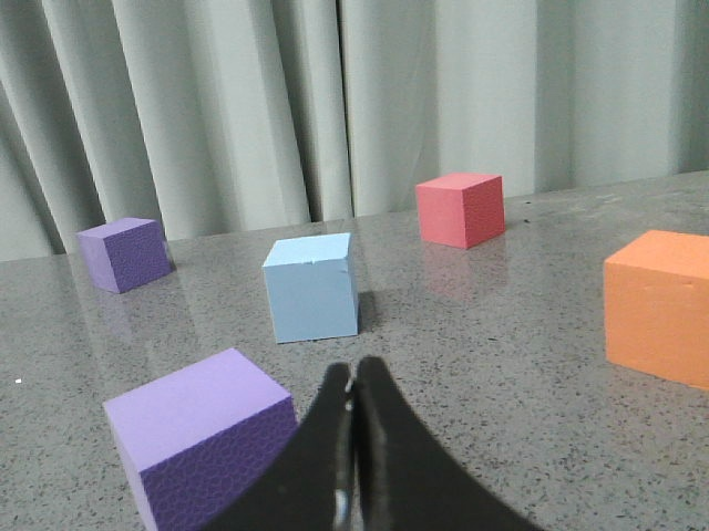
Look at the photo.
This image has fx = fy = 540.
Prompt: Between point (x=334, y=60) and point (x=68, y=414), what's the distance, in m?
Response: About 0.480 metres apart.

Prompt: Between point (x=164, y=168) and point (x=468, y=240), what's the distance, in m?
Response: About 0.408 metres apart.

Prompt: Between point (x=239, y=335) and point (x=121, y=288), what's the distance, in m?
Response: About 0.196 metres apart.

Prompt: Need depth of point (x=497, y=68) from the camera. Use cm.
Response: Somewhere near 65.4 centimetres.

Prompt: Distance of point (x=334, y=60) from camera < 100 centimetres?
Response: Yep

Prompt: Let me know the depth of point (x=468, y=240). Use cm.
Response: Looks like 52.8 centimetres.

